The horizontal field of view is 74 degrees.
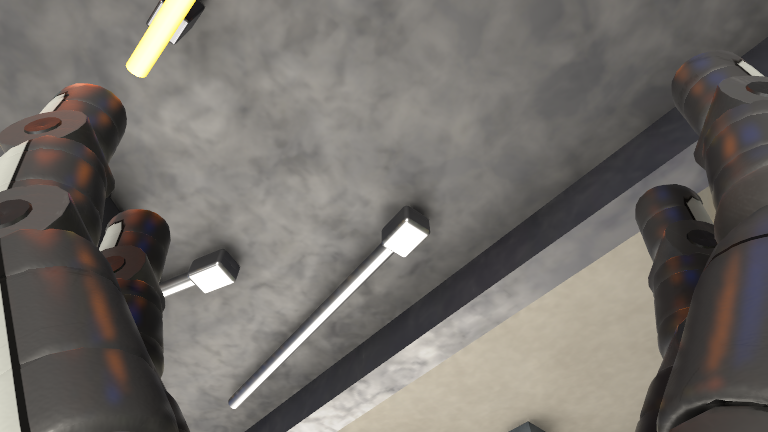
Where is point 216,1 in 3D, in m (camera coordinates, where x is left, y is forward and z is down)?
(0.135, 0.411, -0.173)

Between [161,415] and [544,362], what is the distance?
2148mm

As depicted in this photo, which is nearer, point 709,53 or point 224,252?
point 709,53

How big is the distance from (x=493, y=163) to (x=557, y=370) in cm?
178.8

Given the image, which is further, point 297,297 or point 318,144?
point 297,297

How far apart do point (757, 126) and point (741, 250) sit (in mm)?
36

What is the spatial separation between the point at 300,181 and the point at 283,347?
241mm

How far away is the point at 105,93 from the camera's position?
0.121 meters

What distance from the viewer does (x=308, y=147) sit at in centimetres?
49.0

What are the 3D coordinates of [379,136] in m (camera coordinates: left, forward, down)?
(0.004, 0.483, -0.075)

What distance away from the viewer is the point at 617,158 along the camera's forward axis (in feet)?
1.598

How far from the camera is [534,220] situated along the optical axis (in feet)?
1.739

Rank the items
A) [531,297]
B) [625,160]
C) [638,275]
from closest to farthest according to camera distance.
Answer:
[625,160], [531,297], [638,275]

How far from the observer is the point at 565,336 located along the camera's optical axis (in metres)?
1.929

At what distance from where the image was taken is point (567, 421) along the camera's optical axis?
2.263 m

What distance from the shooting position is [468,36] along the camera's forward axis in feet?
1.406

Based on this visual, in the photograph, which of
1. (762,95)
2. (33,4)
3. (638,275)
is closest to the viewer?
(762,95)

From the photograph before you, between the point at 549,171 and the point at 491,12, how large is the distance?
170 millimetres

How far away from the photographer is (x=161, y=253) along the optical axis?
0.449ft

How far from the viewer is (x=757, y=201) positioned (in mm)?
74

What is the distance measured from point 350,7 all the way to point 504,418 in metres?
2.189

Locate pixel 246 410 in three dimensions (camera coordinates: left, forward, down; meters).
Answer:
(0.200, 0.744, 0.283)

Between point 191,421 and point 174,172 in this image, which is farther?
point 191,421
